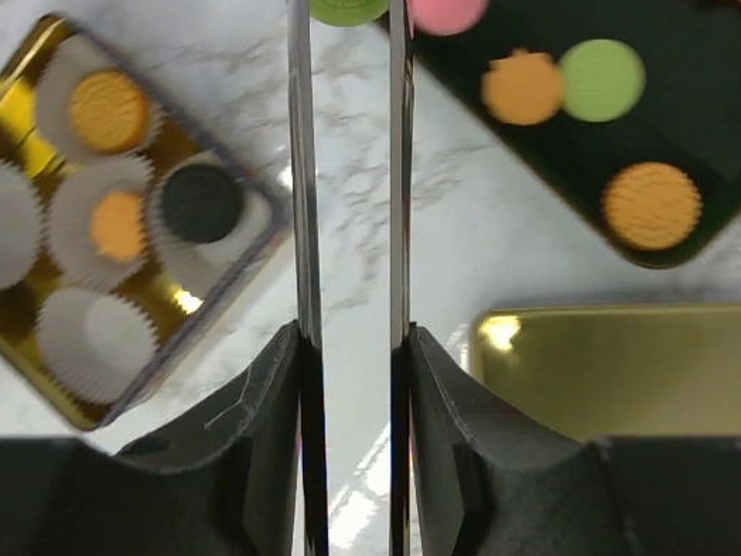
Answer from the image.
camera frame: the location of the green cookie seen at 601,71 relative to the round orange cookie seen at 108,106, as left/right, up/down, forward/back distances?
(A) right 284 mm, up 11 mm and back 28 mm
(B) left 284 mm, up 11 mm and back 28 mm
(A) right 284 mm, up 11 mm and back 28 mm

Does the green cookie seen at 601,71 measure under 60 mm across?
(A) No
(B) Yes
(B) Yes

